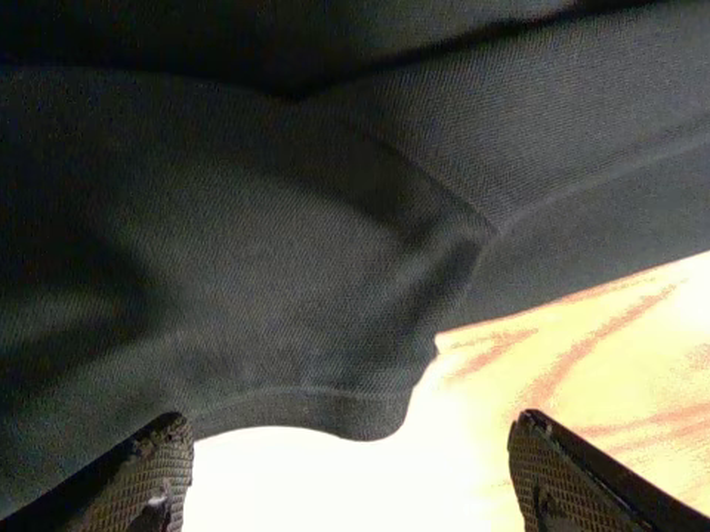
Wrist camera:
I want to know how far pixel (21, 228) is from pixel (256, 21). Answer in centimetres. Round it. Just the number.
7
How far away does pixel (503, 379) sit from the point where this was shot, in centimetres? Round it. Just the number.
18
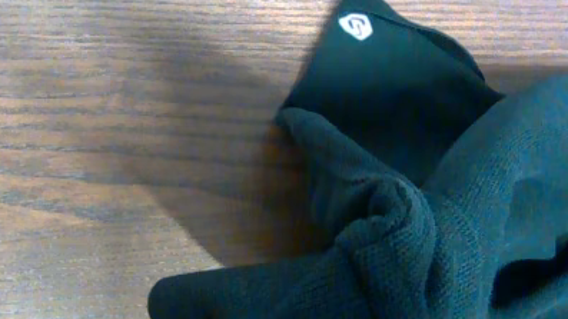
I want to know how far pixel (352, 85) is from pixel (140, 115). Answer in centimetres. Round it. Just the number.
12
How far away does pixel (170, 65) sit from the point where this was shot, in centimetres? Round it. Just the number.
26
